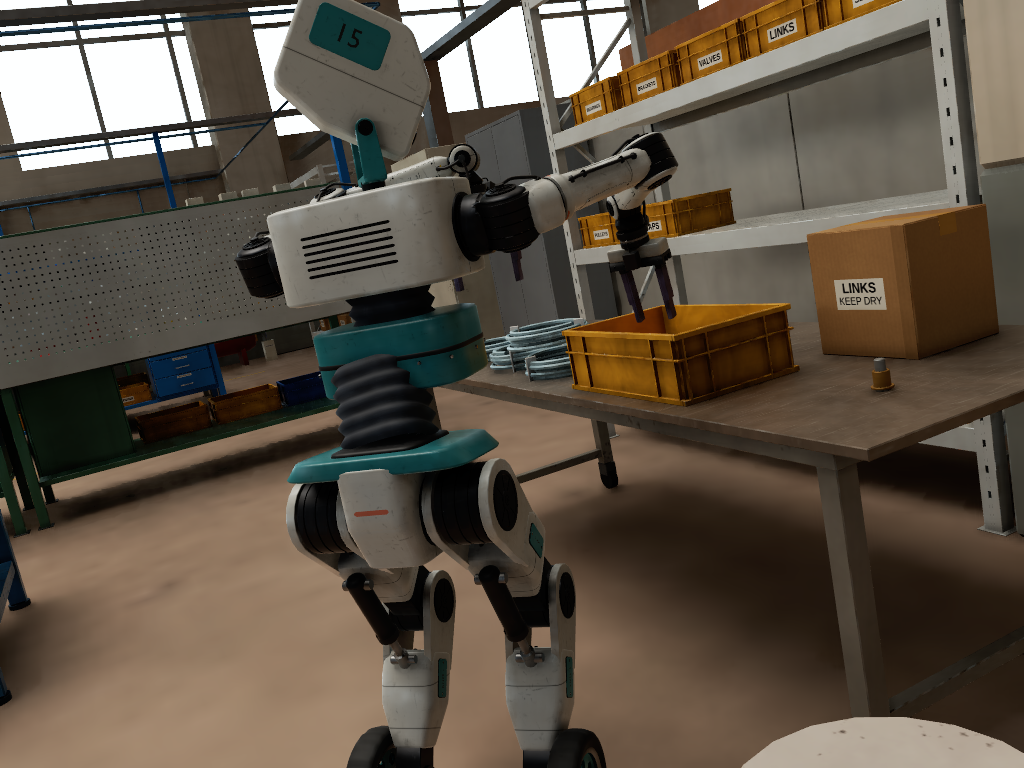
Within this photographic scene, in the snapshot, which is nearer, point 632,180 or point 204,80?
point 632,180

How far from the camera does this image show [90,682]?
2.706m

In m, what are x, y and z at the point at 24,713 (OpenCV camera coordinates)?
(-1.416, 0.957, 2.582)

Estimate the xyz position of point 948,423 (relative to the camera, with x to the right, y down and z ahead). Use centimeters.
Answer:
(66.4, 6.0, 135.3)

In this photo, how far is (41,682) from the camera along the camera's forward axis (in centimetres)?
278.0

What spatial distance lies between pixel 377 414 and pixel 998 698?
1.353 meters

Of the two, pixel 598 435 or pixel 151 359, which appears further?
pixel 151 359

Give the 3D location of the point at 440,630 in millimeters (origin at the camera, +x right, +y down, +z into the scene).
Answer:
(-140, 484, 1746)

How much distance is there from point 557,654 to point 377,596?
0.343m

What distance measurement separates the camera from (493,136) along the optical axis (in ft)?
19.634

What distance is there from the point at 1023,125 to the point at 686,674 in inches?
60.64

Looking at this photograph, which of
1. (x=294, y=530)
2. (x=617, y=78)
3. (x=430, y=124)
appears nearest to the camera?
(x=294, y=530)

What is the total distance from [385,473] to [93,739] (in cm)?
153.5

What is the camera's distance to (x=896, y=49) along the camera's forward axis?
303.7cm

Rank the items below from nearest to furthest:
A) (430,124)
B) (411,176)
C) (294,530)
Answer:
1. (294,530)
2. (411,176)
3. (430,124)

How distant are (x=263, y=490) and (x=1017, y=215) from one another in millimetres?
3725

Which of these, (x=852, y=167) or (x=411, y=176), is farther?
(x=852, y=167)

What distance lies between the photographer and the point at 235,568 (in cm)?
351.5

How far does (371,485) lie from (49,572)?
3.245 meters

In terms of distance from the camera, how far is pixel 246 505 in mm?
4471

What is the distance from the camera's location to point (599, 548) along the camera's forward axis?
9.727 feet

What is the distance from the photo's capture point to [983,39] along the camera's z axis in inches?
85.57

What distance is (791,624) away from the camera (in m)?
2.214
